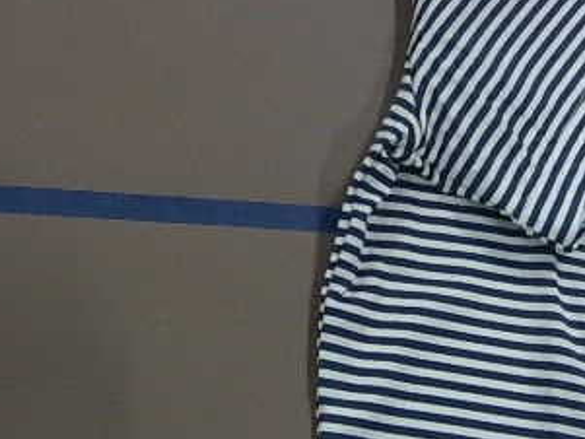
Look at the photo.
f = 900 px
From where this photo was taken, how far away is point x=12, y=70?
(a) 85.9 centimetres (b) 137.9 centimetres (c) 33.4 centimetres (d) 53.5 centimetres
c

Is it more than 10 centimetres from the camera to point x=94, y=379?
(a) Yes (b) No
a

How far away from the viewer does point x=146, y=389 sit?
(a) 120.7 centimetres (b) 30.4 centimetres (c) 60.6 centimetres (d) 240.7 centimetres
b

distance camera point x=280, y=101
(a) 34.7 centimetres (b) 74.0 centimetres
a

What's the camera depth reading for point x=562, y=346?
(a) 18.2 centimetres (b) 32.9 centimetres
b

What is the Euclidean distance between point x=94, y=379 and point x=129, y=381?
1.2 centimetres

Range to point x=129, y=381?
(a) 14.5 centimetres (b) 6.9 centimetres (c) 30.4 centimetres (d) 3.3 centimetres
c

